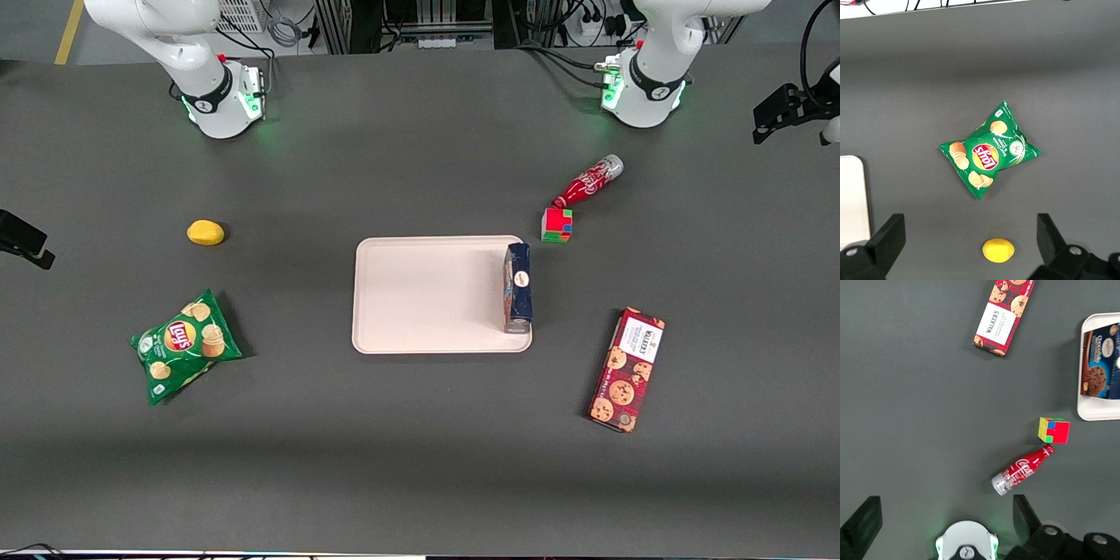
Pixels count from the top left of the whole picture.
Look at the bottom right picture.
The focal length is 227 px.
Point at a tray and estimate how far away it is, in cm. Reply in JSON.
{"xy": [1100, 412], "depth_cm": 58.4}
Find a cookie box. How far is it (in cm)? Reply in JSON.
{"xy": [1107, 361], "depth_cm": 46.0}
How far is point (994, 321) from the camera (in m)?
0.505
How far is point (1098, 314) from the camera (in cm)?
52.4
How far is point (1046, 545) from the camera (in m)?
0.093
